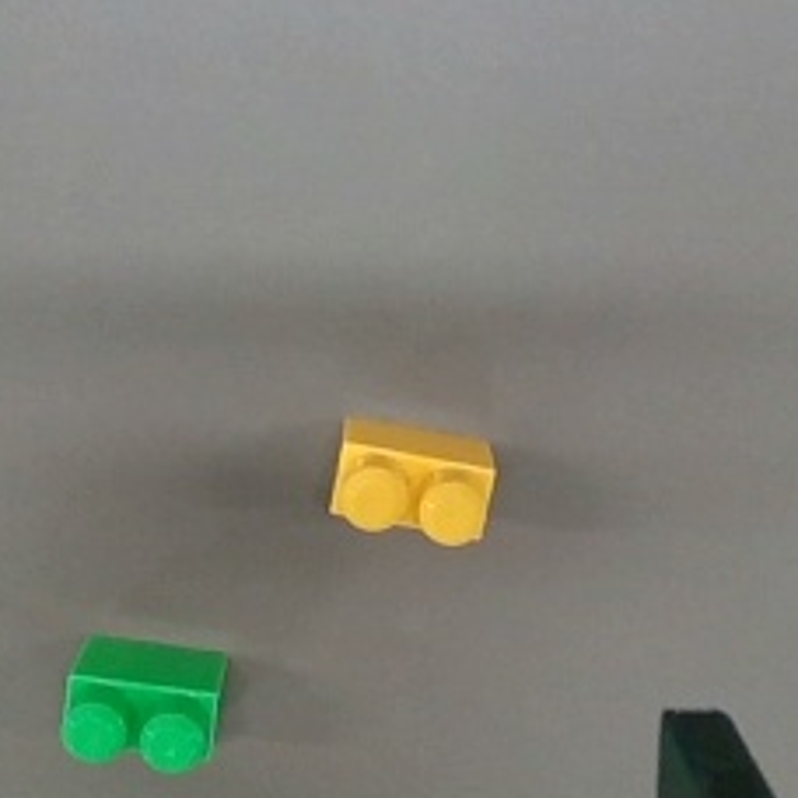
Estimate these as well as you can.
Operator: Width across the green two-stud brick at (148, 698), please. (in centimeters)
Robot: I'd estimate 4.3cm.
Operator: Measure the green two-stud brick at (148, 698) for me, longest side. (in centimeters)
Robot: 6.2cm end to end.
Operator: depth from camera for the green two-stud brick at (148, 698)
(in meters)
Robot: Estimated at 0.554m.
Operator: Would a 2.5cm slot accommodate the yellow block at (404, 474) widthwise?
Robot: nope
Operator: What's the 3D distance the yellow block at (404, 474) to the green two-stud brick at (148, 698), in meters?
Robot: It's about 0.142m.
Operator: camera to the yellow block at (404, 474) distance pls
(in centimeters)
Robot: Looks like 53.9cm.
